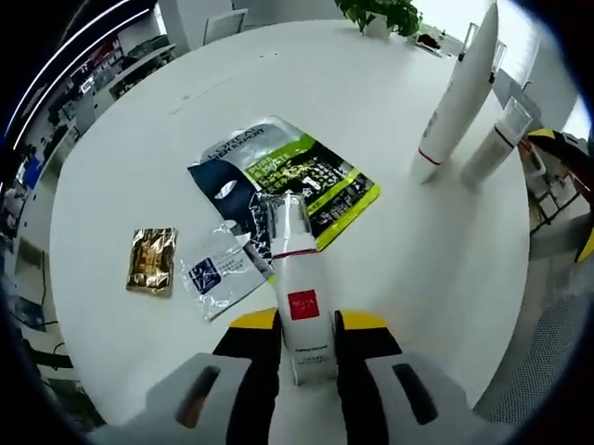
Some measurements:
Q1. Any idea how wide the white tube at (300, 285) is? [cm] Round it. Just the number.
A1. 3

Q2. Which is farther from the spot the photo was taken from, the small gold packet or the white tube at (300, 285)?
A2. small gold packet

